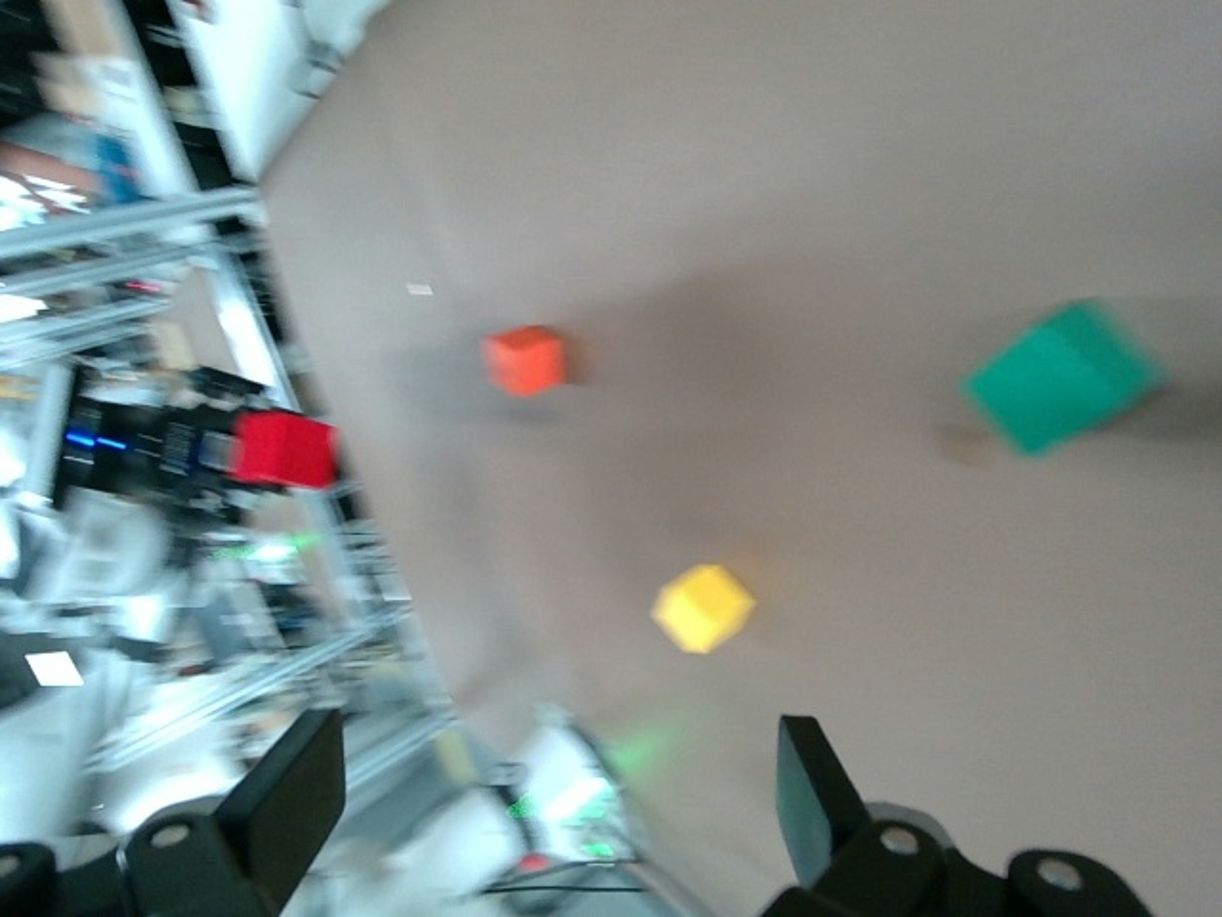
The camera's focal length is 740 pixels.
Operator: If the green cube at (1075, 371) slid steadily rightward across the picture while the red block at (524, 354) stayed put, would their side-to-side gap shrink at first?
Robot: No.
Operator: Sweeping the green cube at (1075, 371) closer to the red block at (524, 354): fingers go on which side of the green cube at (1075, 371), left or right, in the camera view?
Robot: Right.
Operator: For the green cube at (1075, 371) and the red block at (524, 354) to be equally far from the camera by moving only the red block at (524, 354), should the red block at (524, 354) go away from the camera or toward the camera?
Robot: Toward the camera.
